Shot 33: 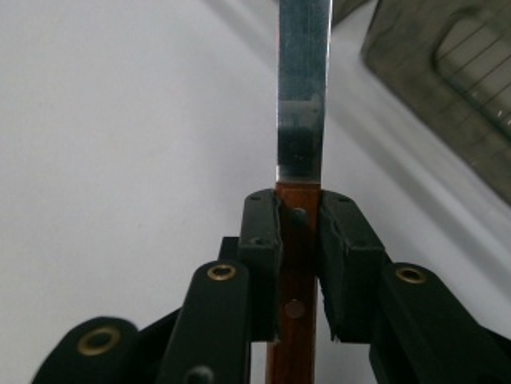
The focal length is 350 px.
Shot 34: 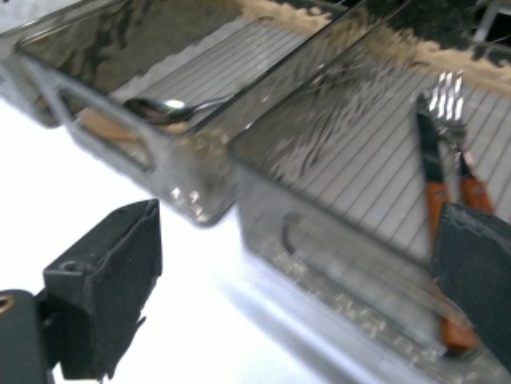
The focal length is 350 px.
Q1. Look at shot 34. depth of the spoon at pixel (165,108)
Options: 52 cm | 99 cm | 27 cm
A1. 27 cm

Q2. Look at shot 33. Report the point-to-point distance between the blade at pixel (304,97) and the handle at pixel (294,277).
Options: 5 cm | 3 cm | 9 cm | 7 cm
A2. 5 cm

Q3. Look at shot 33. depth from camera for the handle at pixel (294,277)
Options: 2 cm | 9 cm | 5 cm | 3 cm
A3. 9 cm

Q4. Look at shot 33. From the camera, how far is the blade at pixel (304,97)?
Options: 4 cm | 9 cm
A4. 9 cm

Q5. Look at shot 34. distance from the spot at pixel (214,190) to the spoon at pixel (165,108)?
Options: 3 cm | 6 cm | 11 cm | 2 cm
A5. 11 cm

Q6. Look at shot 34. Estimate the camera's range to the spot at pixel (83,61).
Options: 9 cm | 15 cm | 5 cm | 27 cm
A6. 27 cm

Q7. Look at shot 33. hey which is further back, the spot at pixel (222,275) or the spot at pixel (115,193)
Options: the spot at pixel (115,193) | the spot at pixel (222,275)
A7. the spot at pixel (115,193)

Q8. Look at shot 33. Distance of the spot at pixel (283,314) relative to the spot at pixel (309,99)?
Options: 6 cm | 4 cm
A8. 6 cm

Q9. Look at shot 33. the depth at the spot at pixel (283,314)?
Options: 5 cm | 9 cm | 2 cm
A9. 9 cm

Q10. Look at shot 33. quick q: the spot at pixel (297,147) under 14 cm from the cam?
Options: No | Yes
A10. Yes

